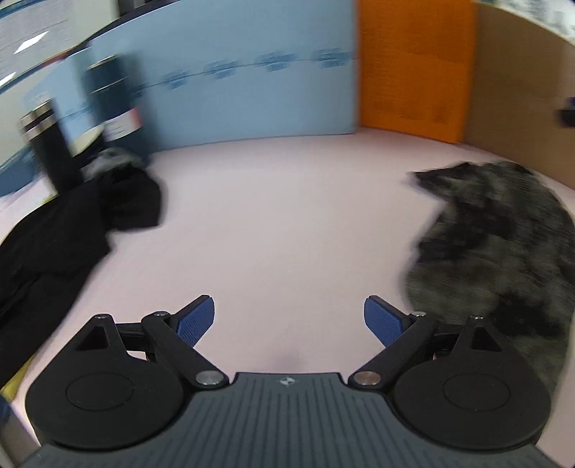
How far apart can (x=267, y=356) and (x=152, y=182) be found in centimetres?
29.8

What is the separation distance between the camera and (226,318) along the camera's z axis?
0.694 feet

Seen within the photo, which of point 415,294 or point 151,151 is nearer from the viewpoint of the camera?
point 415,294

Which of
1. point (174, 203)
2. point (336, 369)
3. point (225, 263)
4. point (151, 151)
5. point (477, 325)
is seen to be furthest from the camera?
point (151, 151)

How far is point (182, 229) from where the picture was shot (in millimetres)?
297

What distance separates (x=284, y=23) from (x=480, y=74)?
0.325m

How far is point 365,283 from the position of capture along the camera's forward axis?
0.219m

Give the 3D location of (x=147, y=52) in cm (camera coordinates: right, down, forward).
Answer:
(-23.6, -30.8, 32.2)

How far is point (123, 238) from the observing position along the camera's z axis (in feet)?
0.982

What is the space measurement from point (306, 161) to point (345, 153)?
59 millimetres

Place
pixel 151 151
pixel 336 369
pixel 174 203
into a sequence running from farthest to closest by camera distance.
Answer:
pixel 151 151, pixel 174 203, pixel 336 369

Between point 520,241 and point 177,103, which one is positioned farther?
point 177,103

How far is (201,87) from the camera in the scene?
15.00 inches

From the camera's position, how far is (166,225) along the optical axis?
0.999 ft

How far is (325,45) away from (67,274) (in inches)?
18.26

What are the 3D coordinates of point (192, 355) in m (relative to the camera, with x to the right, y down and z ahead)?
(-0.028, 0.034, 0.070)

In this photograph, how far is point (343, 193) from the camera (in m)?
0.306

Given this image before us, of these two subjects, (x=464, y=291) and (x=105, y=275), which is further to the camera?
(x=105, y=275)

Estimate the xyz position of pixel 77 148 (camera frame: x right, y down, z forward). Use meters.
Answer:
(-0.430, -0.181, 0.394)

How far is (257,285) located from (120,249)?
0.628 ft

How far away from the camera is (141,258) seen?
272mm

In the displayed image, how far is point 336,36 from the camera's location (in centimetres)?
30.9

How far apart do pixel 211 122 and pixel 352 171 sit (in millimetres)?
266
